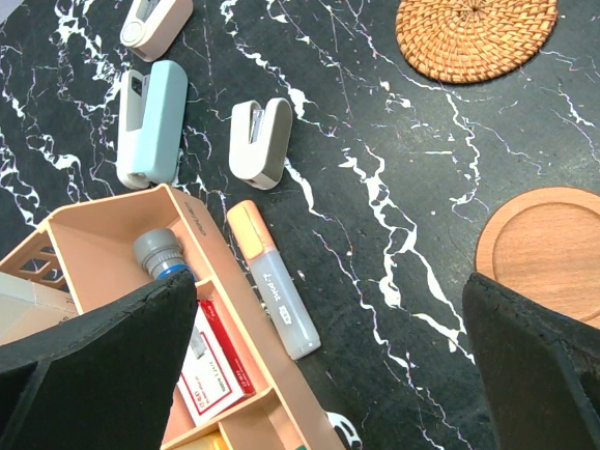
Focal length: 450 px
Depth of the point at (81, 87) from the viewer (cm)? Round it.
Maybe 45 centimeters.
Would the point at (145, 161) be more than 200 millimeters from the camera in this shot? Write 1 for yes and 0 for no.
1
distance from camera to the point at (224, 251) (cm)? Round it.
The camera is 32 centimeters from the point at (224, 251).
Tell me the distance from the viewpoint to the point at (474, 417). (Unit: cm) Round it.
25 centimeters from the camera.
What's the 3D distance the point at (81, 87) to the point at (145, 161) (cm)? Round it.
I get 16 centimeters.
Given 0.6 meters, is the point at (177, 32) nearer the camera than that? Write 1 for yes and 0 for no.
1
